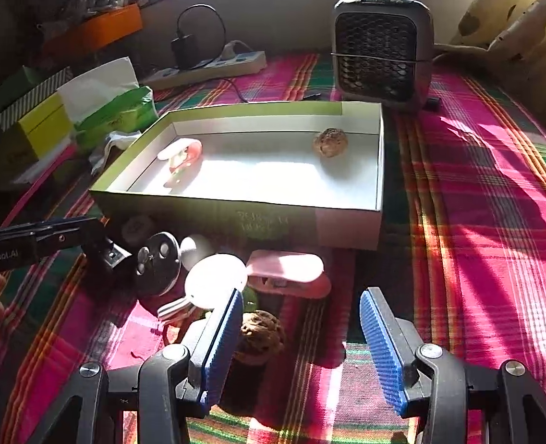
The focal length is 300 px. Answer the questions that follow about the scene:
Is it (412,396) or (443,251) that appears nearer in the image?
(412,396)

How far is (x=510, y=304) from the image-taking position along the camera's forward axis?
13.0 centimetres

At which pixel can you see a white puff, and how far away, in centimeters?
(215, 277), 15.1 centimeters

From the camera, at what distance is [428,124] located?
277 millimetres

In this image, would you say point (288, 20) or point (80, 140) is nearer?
point (80, 140)

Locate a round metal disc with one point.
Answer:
[157, 258]

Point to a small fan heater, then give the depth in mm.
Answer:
(381, 51), 259 mm

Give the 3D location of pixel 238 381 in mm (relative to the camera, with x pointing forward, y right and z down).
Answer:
(139, -19, 84)

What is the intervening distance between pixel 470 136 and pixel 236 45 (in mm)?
478

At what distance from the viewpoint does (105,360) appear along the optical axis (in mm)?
156

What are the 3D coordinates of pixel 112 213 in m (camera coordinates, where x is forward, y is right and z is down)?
(0.240, -0.146, -0.007)

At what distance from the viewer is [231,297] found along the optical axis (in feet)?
0.364

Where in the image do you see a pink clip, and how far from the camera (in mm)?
(289,273), 155 mm

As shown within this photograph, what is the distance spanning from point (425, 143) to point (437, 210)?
3.74 inches

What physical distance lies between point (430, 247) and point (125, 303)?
0.695ft

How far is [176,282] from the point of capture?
0.609 feet

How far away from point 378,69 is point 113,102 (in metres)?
0.370

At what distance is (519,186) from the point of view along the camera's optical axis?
19.2cm

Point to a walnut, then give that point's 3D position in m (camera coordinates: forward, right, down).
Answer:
(330, 142), at (0.239, 0.048, -0.067)

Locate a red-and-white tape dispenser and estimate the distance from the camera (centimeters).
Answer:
(184, 159), 28.1 centimeters

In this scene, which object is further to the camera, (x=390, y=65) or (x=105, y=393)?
(x=390, y=65)

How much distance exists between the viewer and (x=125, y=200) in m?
0.217

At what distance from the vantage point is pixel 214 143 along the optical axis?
30.9 centimetres
